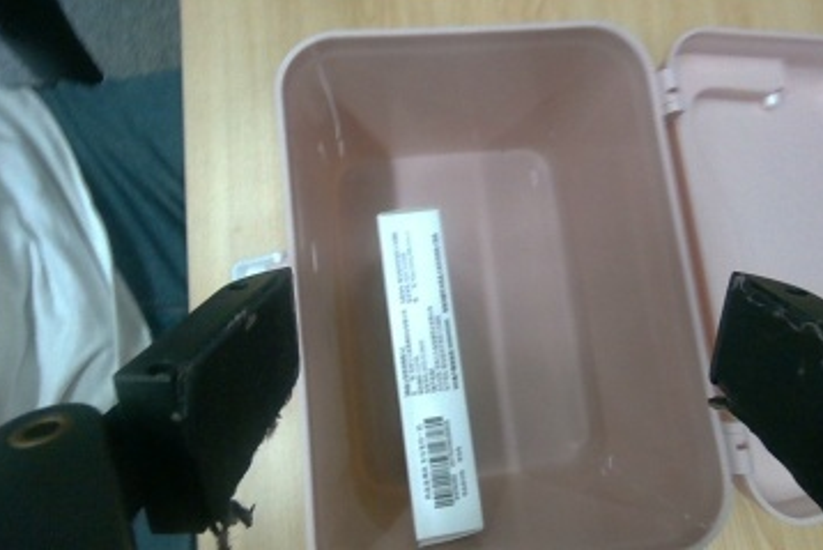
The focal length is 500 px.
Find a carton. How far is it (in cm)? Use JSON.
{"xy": [428, 367], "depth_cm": 21.6}
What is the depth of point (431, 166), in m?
0.321
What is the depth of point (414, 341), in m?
0.217
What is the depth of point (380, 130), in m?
0.282
